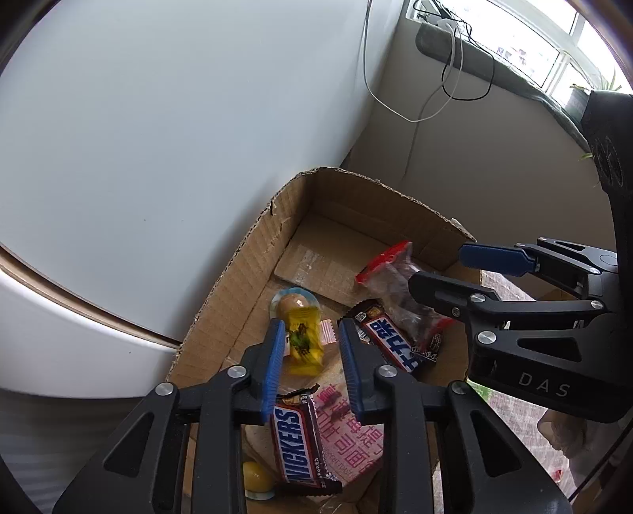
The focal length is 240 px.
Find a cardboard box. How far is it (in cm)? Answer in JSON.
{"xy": [330, 220], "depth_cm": 23.8}
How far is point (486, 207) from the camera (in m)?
0.56
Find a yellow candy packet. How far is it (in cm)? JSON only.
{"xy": [304, 341], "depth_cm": 15.7}
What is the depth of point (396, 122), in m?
0.51
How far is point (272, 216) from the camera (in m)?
0.18
